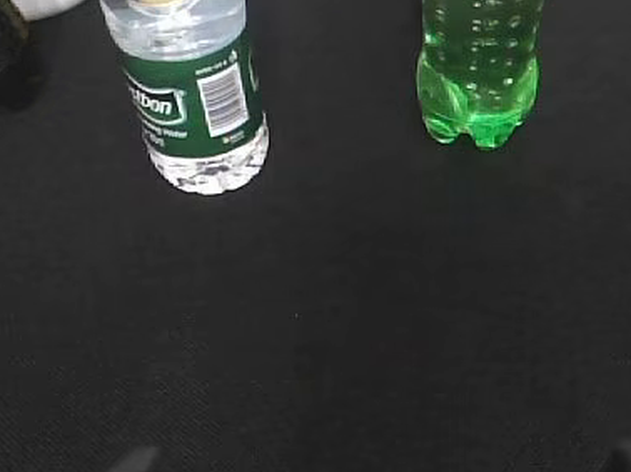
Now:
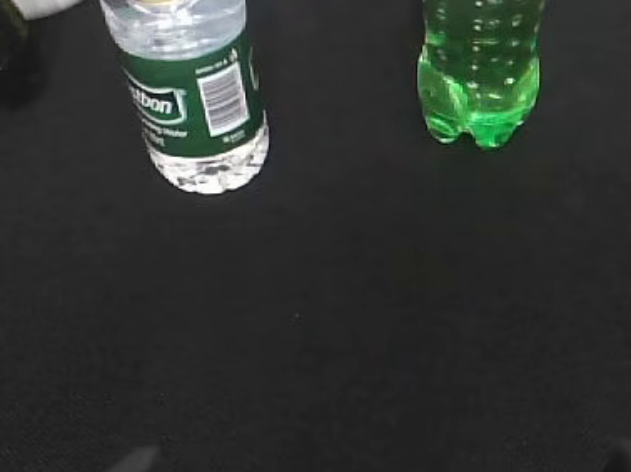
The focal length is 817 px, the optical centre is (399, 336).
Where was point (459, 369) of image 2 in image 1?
[459, 369]
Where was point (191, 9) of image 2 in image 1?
[191, 10]
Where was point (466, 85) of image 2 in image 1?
[465, 86]
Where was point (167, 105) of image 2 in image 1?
[167, 106]
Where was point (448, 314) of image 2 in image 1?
[447, 314]
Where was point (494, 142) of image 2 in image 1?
[493, 143]
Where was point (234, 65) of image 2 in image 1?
[234, 66]
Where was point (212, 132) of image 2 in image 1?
[212, 133]
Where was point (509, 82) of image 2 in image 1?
[508, 83]
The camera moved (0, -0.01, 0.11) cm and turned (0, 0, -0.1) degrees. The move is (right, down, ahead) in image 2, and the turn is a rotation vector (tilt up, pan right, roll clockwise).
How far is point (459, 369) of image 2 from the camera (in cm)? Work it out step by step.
Same point in image 1: (459, 369)
Lens distortion: small
Without the rotation = (459, 369) rotated by (0, 0, 0.1) degrees = (459, 369)
Disparity in x = 459 - 459 = 0 px, too small to triangulate
Depth ≈ 31.3 cm
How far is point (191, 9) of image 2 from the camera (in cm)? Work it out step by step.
Same point in image 1: (191, 10)
Lens distortion: small
Without the rotation = (191, 10) rotated by (0, 0, 0.1) degrees = (192, 10)
Disparity in x = 192 - 191 = 1 px, too small to triangulate
Depth ≈ 30.0 cm
